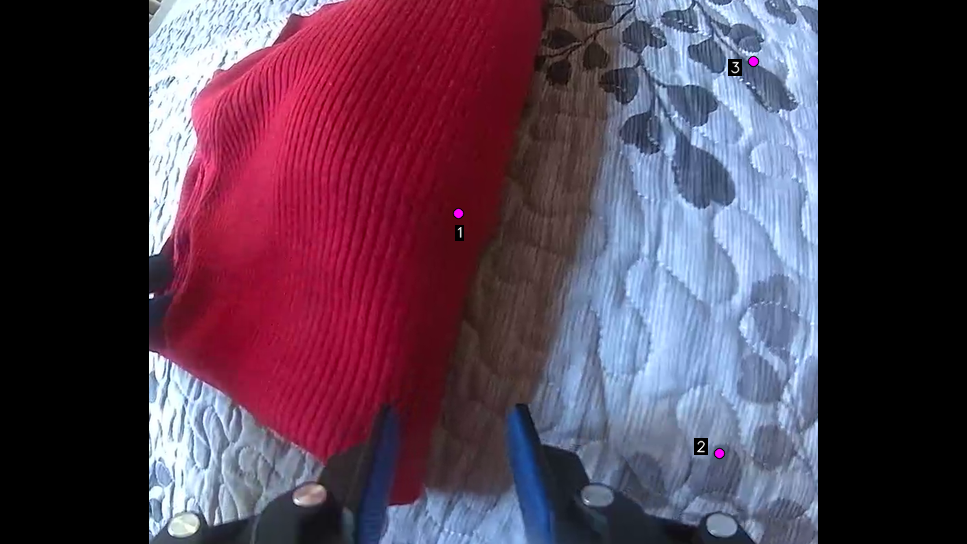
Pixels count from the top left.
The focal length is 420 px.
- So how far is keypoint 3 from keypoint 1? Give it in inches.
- 5.8 inches
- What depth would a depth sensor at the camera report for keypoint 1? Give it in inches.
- 5.6 inches
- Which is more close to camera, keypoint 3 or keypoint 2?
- keypoint 2
